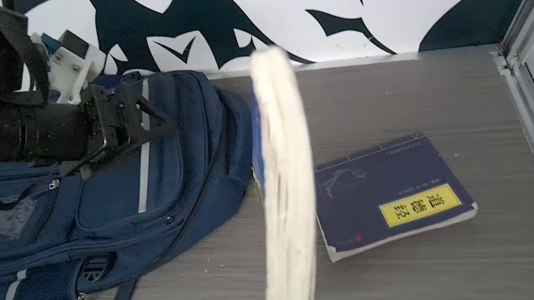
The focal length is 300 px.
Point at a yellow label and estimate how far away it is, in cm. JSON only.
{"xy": [421, 207], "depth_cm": 36.8}
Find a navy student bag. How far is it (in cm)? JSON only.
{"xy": [99, 214], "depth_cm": 38.8}
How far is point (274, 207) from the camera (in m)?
0.078
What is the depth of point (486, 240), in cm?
35.5
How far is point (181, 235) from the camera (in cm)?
37.3
